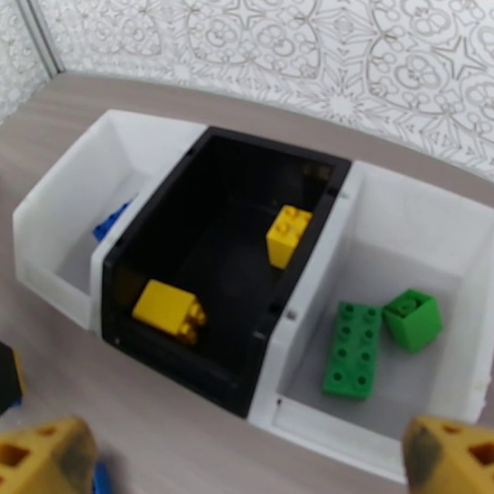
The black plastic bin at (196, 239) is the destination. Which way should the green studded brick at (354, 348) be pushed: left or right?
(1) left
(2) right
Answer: (1) left
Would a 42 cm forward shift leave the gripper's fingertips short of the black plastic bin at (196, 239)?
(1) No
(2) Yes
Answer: (1) No
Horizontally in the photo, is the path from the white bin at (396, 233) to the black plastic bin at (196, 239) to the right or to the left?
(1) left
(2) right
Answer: (1) left
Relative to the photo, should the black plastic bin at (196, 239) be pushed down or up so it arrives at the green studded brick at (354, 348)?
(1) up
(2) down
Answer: (2) down
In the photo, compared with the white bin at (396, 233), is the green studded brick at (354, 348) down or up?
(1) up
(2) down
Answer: (2) down
